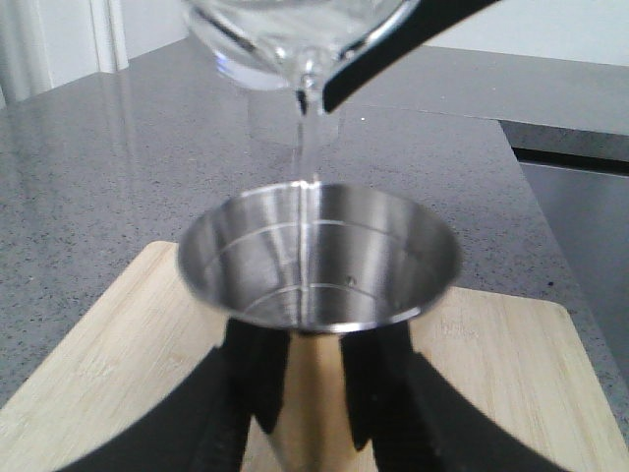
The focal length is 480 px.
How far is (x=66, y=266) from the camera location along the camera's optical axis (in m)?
0.338

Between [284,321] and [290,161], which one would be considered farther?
[290,161]

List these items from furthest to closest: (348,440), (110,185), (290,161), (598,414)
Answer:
1. (290,161)
2. (110,185)
3. (598,414)
4. (348,440)

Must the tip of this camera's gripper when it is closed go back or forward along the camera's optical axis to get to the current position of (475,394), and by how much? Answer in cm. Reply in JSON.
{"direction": "forward", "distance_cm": 12.6}

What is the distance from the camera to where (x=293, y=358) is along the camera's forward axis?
0.070m

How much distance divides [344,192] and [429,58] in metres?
1.108

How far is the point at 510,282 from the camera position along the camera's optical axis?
35.9cm

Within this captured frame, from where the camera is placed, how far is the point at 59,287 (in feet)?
1.046

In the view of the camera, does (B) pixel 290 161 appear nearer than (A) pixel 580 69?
Yes

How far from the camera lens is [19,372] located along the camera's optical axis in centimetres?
25.7

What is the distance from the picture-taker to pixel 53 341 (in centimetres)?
27.7

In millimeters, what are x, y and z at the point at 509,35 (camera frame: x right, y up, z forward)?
(477, 442, 1198)

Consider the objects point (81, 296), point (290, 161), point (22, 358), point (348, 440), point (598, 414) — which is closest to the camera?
point (348, 440)

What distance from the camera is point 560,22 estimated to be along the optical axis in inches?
45.83

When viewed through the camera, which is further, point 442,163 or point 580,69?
point 580,69

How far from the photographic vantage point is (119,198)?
16.98 inches

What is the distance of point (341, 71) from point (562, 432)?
0.704 feet

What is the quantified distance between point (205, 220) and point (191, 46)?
1.029 metres

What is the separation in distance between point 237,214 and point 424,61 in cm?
106.9

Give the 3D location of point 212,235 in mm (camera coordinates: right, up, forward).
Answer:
(-20, -4, 93)

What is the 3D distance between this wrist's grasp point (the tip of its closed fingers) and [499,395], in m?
0.167

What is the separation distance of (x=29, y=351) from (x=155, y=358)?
7.7 cm

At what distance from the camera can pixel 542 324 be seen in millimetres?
292

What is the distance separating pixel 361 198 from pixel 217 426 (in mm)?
50

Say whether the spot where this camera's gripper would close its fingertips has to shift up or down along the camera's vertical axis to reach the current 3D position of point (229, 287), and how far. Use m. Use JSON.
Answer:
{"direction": "up", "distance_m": 0.019}

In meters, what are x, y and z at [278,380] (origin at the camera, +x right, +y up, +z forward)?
(-0.006, -0.025, 0.074)

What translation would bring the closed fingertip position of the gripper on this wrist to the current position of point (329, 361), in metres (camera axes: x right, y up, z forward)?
(0.003, 0.012, -0.046)
